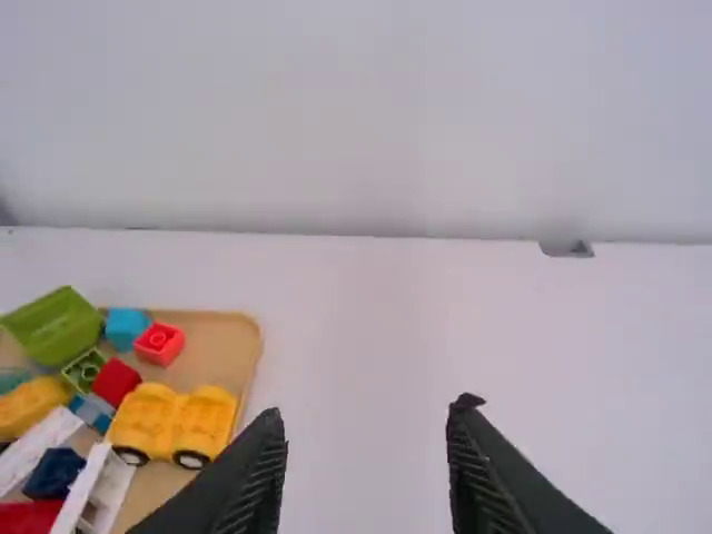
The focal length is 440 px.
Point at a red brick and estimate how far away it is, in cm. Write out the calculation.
Location: (115, 379)
Edges: (100, 370), (129, 392)
Apparent size = √((129 - 100)² + (392 - 370)²) = 36 px
True size ≈ 3.2 cm
Depth = focal length × true size / apparent size = 440 × 3.2 / 36 = 39.1 cm
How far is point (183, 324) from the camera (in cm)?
44.8
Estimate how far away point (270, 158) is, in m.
0.528
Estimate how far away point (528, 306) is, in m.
0.484
